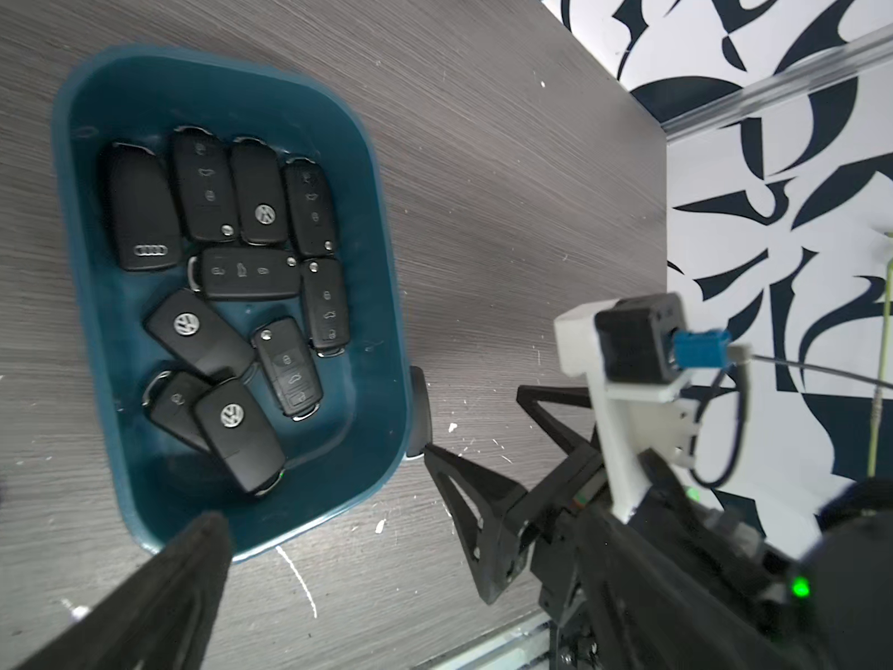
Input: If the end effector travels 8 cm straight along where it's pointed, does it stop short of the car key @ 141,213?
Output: yes
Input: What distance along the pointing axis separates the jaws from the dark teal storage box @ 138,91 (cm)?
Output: 16 cm
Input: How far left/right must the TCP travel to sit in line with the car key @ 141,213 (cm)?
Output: left 14 cm
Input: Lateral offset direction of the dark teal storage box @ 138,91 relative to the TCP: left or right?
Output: left
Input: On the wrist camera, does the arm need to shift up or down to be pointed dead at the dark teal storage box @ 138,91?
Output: up
